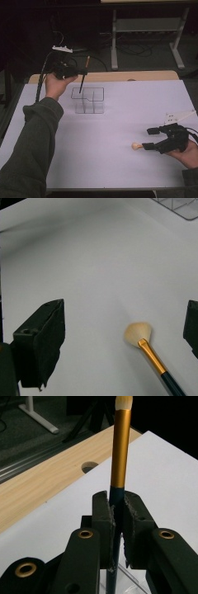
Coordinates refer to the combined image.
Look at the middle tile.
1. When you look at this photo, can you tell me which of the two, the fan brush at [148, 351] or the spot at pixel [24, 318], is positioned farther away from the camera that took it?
spot at pixel [24, 318]
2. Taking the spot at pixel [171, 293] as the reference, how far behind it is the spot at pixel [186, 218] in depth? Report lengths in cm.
6.9
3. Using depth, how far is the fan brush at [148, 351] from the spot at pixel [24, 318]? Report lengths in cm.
16.7
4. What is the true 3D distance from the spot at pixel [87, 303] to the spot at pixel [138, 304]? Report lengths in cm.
6.3
